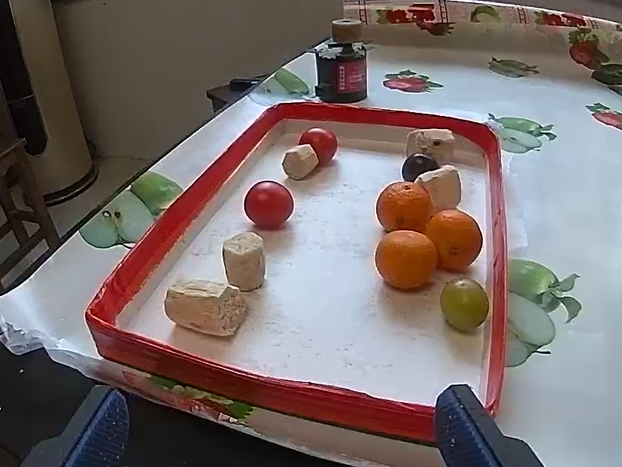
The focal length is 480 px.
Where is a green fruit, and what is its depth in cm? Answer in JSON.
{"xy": [464, 302], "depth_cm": 23.1}
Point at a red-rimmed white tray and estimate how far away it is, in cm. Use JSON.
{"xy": [331, 344], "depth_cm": 24.2}
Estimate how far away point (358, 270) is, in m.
0.285
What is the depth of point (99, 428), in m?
0.098
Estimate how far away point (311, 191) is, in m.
0.361
